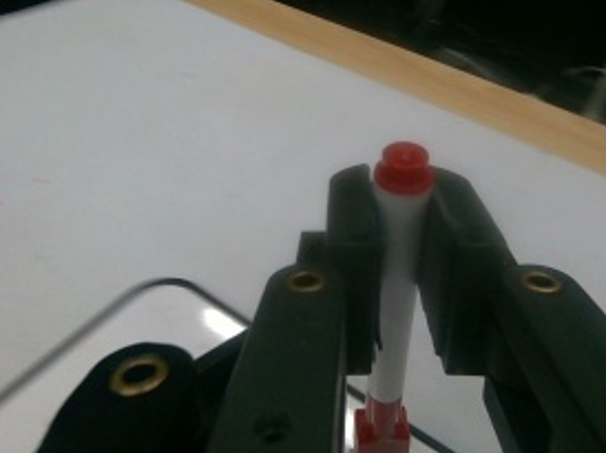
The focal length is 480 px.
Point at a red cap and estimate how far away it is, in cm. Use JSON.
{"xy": [403, 169], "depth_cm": 8.9}
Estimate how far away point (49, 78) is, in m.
0.313
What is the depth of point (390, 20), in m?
1.676
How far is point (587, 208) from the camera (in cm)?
26.8
